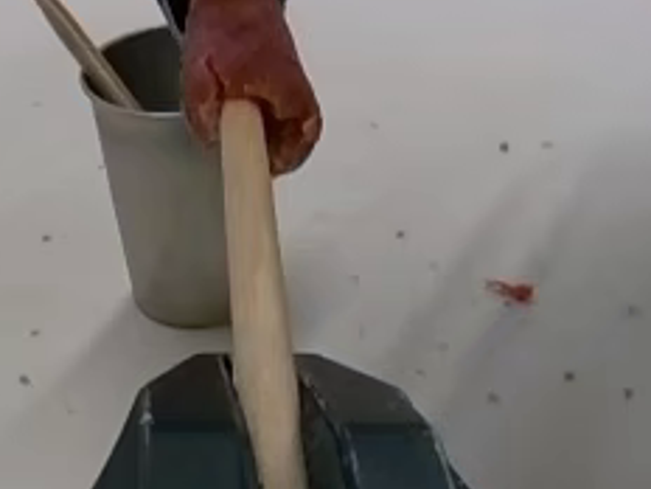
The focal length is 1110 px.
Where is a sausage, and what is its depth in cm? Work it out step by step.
Location: (239, 54)
Edges: (184, 69), (287, 32)
Size in pixels = sqrt((287 - 184)^2 + (69 - 32)^2) = 109 px
Real size: about 1.3 cm
Distance from the camera = focal length * real size / size in pixels = 1110 * 1.3 / 109 = 13.2 cm
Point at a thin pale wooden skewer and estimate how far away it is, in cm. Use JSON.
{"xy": [63, 23], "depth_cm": 33.0}
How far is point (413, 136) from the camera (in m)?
0.45
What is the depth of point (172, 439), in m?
0.08
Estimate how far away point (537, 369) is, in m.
0.33
